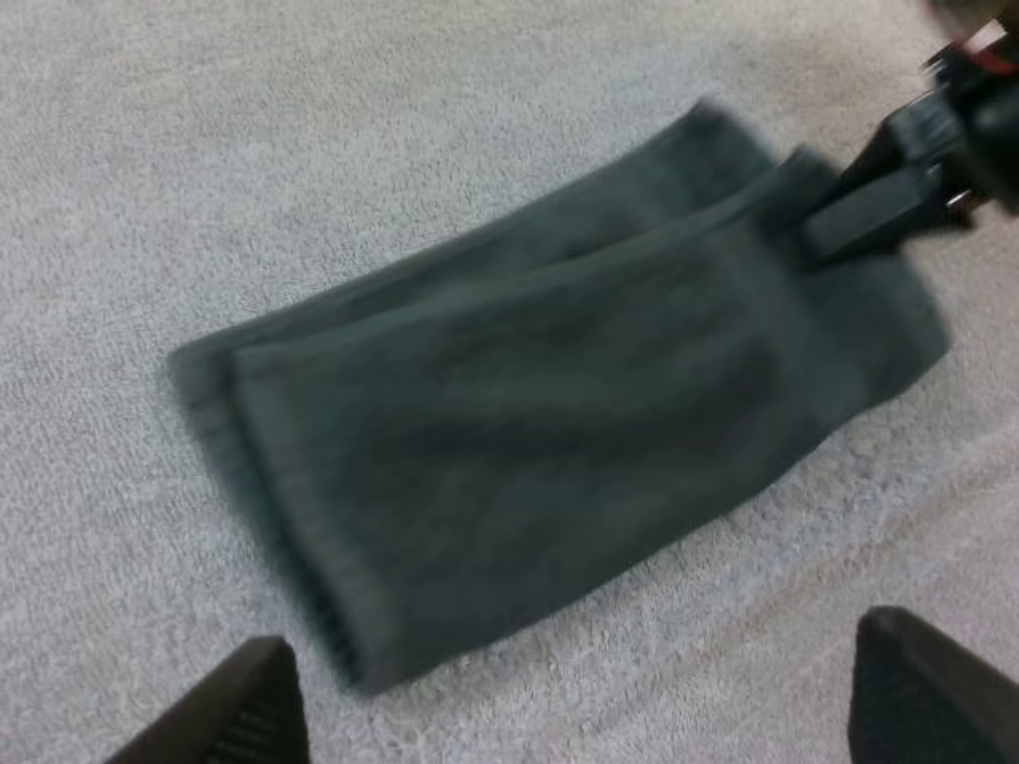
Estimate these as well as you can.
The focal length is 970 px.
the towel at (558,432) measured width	0.153 metres
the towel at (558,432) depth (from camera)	0.372 metres
